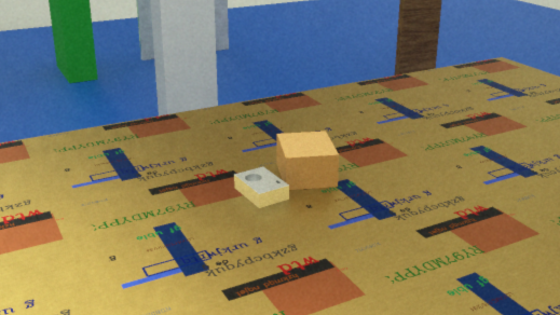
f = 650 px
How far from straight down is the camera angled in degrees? Around 65°.
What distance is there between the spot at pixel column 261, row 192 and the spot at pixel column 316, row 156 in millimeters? Around 104 mm.
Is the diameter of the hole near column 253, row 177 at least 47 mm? No.
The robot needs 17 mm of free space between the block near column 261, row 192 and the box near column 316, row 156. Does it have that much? No.
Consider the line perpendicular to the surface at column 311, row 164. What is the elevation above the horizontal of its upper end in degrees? Around 0°.
